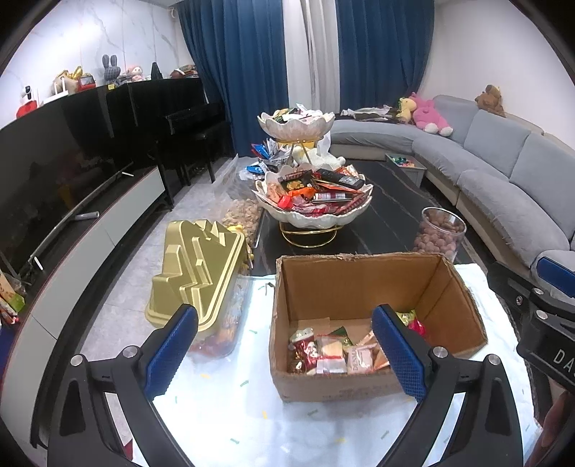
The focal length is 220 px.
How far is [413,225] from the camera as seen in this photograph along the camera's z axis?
1.813 ft

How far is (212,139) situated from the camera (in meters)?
1.80

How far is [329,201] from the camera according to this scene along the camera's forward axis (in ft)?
1.48

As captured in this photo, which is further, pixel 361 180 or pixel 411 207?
pixel 411 207

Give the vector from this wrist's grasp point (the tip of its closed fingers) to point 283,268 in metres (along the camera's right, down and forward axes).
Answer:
(-0.001, -0.003, 0.147)

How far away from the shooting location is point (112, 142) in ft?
3.62

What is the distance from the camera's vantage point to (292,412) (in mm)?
242

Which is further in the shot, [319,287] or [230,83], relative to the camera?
[230,83]

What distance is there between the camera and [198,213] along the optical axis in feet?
4.97

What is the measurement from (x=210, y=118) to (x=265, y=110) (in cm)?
62.3

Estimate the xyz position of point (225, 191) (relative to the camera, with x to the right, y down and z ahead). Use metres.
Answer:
(-0.137, -0.120, 0.486)

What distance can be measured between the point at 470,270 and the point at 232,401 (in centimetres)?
56.5

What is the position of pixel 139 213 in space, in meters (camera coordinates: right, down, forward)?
(-0.950, -0.196, 1.207)

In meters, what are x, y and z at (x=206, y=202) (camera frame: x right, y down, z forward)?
(-0.612, -0.322, 1.630)

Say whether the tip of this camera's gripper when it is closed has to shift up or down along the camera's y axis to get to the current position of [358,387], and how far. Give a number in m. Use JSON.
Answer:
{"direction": "down", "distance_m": 0.113}

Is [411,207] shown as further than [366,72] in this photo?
No

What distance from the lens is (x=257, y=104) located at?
6.758 ft

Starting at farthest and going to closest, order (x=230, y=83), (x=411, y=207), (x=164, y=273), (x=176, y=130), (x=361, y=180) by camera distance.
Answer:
(x=230, y=83) → (x=176, y=130) → (x=411, y=207) → (x=361, y=180) → (x=164, y=273)

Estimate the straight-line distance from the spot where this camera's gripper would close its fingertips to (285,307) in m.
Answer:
0.17

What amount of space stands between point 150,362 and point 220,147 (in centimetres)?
233.5

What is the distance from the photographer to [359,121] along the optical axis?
5.563ft

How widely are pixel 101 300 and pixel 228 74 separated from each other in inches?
95.32

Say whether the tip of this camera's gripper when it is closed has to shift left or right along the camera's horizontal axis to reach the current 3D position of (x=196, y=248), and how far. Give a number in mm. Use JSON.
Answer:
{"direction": "left", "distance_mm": 123}

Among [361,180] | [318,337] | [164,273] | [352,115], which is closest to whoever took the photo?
[164,273]

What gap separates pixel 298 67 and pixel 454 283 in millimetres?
2472

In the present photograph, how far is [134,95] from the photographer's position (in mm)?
1067

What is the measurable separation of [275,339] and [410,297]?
24.0cm
